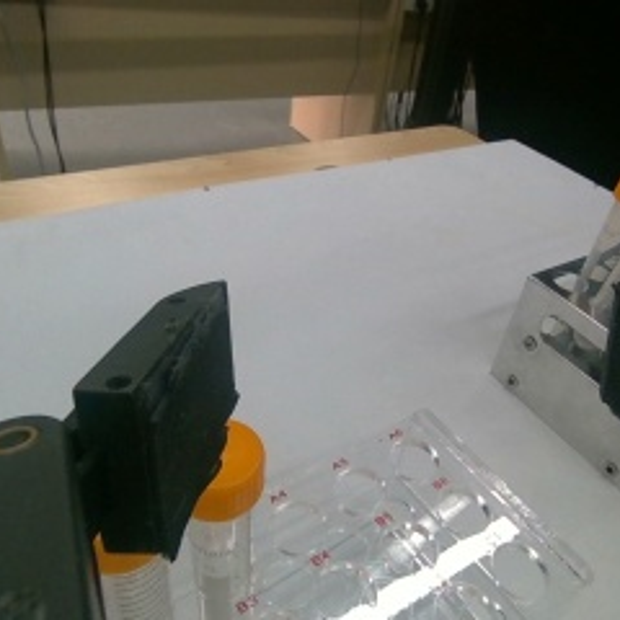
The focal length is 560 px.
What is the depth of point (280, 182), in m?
0.498
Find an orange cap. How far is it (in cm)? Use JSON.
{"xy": [233, 489], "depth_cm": 11.8}
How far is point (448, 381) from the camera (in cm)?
32.8
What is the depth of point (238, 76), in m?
1.582
